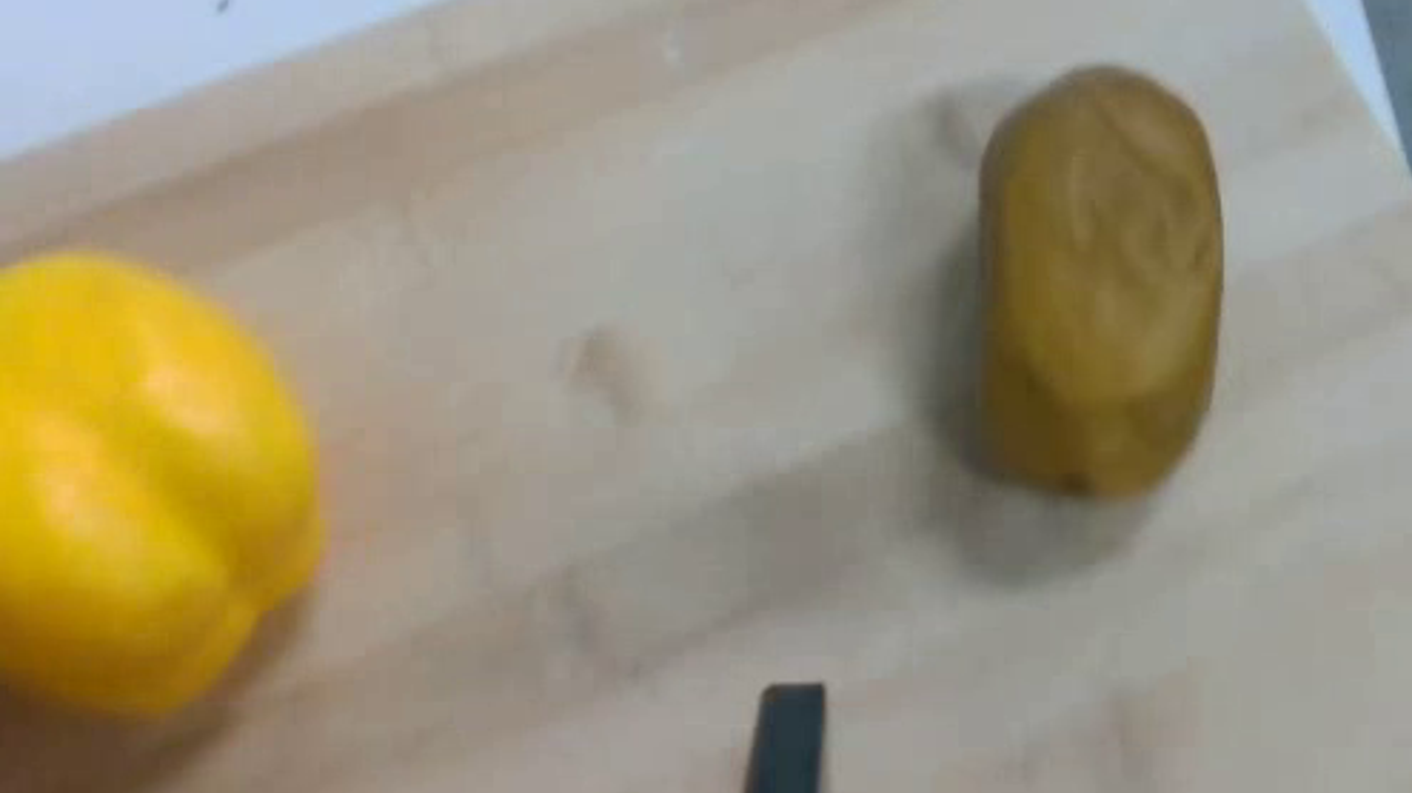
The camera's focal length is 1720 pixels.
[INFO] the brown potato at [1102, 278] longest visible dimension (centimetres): 8.9
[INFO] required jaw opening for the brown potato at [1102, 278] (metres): 0.046
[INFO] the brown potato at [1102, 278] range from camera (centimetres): 32.7
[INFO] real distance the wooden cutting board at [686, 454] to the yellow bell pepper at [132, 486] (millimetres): 112
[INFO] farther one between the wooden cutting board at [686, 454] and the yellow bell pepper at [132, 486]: wooden cutting board
